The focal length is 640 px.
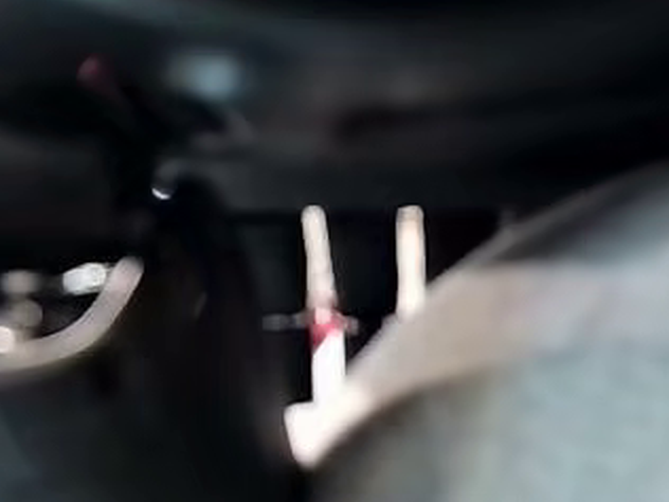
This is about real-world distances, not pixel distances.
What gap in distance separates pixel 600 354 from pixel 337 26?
0.037m

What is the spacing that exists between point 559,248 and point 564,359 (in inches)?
0.48

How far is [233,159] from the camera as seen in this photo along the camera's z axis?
2.77 inches

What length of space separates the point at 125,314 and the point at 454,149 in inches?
1.37

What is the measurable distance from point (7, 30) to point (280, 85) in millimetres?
22

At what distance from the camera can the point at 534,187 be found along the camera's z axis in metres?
0.066

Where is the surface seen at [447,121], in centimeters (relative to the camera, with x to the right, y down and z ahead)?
(1.1, -1.2, 6.3)

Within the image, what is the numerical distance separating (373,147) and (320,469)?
0.038 meters

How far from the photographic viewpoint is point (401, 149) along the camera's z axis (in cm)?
6.6

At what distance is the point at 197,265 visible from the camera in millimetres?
67

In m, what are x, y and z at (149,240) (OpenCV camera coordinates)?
(-0.017, -0.001, 0.065)

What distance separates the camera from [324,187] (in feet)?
0.234

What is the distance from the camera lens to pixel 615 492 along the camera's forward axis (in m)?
0.055

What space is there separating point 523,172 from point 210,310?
35mm

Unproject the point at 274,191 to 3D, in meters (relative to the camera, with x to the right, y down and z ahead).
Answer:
(-0.006, -0.006, 0.073)

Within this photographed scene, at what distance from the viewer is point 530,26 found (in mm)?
56

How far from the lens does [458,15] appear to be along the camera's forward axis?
5.5cm

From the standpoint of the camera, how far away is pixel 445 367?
0.065 metres
